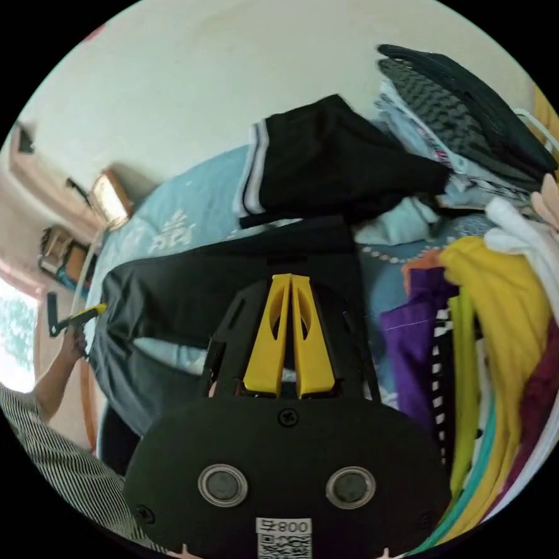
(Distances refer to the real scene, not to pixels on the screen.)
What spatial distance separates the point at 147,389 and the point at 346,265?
1.629 feet

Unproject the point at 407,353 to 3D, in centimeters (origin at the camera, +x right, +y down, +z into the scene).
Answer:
(13.0, 7.6, 14.2)

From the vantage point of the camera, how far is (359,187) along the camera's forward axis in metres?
0.20

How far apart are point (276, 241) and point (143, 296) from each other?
0.41 metres

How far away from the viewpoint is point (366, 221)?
24.8 cm

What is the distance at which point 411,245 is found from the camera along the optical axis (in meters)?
0.22

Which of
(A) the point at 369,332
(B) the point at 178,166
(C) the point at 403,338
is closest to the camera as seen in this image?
(C) the point at 403,338

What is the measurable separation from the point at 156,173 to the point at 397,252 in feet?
3.22

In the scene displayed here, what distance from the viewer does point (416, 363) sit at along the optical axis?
13.4 centimetres

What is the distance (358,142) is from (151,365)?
1.970 feet

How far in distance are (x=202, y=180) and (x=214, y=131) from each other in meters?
0.20

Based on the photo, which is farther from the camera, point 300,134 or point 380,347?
point 300,134

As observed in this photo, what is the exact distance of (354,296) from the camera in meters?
0.22

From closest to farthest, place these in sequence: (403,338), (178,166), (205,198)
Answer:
(403,338) < (205,198) < (178,166)

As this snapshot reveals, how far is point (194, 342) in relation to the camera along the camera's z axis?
0.29 m

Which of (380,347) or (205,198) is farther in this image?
(205,198)

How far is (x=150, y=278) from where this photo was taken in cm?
43.2

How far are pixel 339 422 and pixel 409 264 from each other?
19.1cm

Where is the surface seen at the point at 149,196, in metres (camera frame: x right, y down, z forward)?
(-0.667, -0.421, 0.712)

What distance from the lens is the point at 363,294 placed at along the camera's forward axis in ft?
0.73

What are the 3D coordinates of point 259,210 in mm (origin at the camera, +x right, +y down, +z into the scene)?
(-29, -97, 238)

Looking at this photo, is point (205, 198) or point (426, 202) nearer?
point (426, 202)

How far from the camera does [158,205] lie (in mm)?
603
